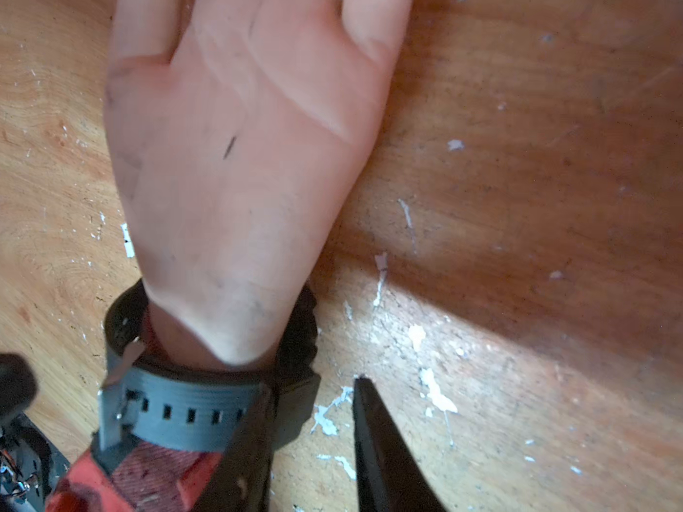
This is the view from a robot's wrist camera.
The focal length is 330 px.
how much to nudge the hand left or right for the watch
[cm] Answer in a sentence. The off-center distance of the watch from the gripper centerline is 4.4 centimetres to the left.
